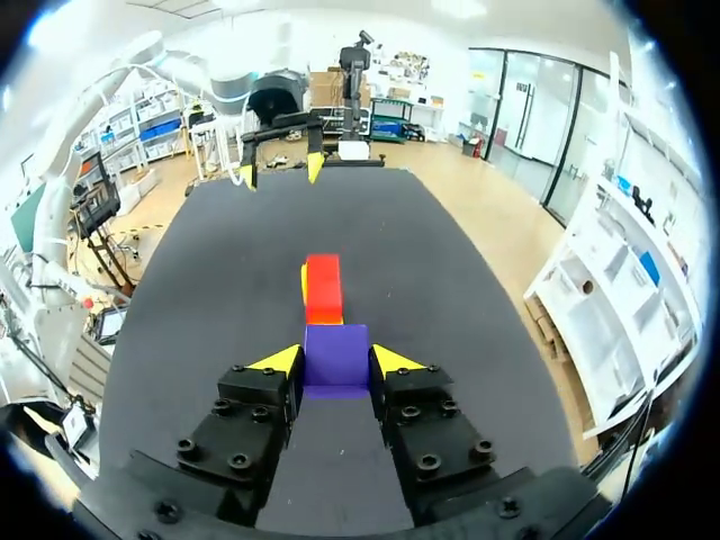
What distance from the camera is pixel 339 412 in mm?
225

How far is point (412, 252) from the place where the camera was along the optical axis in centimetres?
42.3

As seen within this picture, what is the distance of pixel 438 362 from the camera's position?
0.270m

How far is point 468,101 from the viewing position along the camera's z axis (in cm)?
351.3

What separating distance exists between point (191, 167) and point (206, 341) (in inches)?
139.32

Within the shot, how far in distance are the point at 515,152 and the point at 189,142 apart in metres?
5.484

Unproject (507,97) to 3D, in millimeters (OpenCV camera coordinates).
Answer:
(2828, -2883, 2639)

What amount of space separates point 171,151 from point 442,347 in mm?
4806

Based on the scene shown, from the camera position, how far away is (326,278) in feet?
0.686

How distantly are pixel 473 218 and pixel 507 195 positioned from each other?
1195mm

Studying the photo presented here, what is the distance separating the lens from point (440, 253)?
42.4 centimetres

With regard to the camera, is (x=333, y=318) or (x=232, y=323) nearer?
(x=333, y=318)

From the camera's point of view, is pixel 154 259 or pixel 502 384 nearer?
pixel 502 384

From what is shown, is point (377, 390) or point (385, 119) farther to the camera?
point (385, 119)

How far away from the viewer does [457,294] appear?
1.159 feet

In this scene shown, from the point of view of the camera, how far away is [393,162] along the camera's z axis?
9.357 ft

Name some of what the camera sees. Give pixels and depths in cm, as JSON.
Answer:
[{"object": "lone cube", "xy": [335, 356], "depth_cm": 10.4}]

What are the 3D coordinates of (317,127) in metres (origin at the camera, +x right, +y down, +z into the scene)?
(-0.041, -0.202, 0.314)
